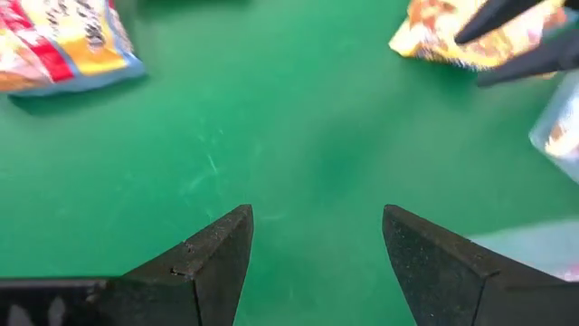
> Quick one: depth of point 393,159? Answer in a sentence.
Point 393,159 sits about 27.6 centimeters away.
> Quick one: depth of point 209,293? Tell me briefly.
Roughly 6.7 centimeters.
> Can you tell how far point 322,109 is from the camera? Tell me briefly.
About 27.7 centimeters.
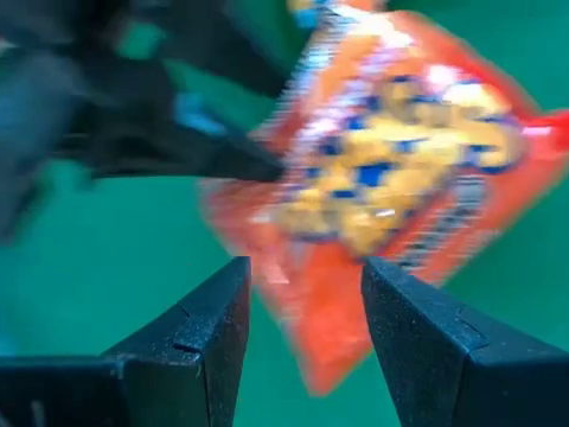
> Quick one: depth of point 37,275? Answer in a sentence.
Point 37,275 sits about 28.5 centimeters away.
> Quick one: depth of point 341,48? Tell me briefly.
Roughly 15.7 centimeters.
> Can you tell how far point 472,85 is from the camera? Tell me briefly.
About 14.0 centimeters.
